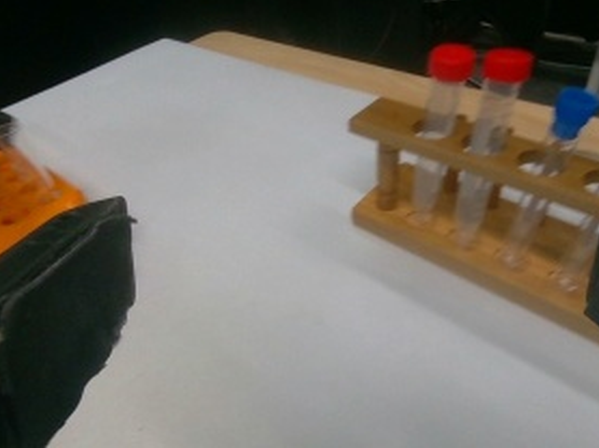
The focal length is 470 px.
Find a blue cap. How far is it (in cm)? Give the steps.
Location: (576, 106)
Edge pixels: (560, 138), (583, 92)
Apparent size = √((583 - 560)² + (138 - 92)²) = 51 px
Physical size ≈ 2.2 cm
Depth = focal length · physical size / apparent size = 470 · 2.2 / 51 = 20.3 cm
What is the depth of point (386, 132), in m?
0.263
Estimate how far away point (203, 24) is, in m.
1.544
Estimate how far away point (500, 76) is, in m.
0.217
